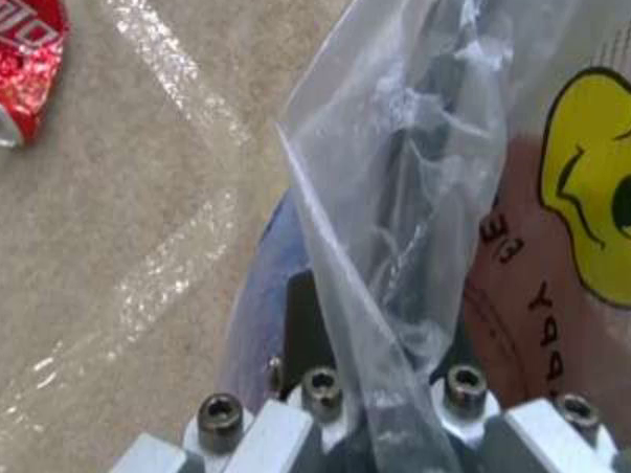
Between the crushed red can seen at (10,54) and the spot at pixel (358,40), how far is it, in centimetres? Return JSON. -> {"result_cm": 46.8}
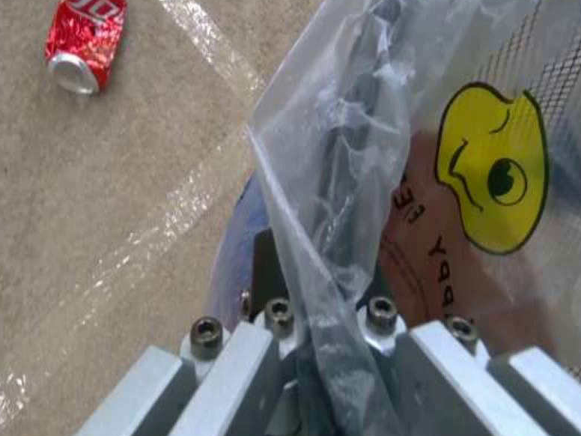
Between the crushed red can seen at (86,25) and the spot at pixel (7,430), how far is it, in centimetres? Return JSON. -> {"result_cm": 35.0}
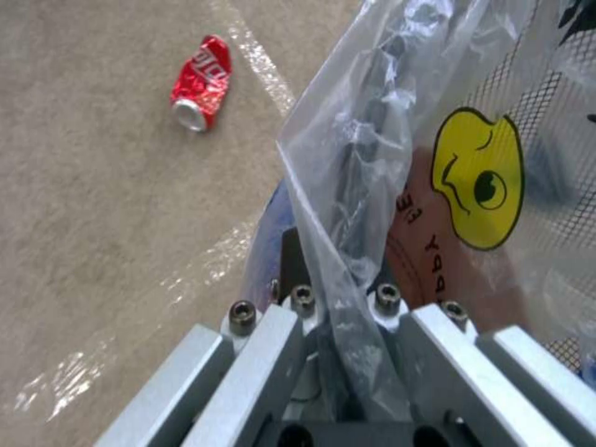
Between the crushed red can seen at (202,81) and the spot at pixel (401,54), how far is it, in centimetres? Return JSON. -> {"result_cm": 45.8}
